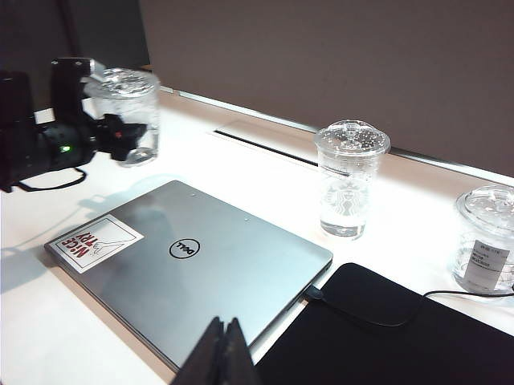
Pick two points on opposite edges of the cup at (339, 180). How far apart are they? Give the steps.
Physical span ≈ 15.9 cm
Endpoints: (324, 229), (359, 121)
Span in the image = √((359 - 324)² + (229 - 121)²) = 114 px
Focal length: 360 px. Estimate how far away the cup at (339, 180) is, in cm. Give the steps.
Depth = focal length · physical span / span in the image = 360 · 15.9 / 114 = 50.2 cm
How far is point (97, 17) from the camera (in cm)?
207.0
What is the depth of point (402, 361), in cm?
35.1
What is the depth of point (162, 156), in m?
0.781
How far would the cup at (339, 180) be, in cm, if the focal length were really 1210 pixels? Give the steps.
Depth = focal length · physical span / span in the image = 1210 · 15.9 / 114 = 168.8 cm
